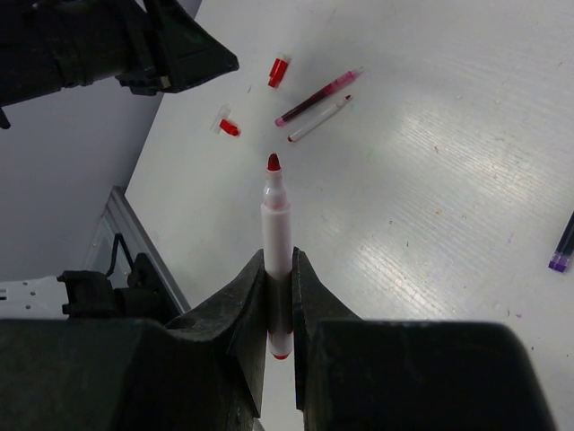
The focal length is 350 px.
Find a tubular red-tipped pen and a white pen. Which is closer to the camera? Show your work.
Tubular red-tipped pen: at (273, 165), depth ≈ 9.9 cm
White pen: at (339, 105), depth ≈ 37.7 cm
Compare the depths: 9.9 < 37.7
Answer: tubular red-tipped pen
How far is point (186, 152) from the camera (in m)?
0.569
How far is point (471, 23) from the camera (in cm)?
29.8
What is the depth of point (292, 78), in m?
0.429
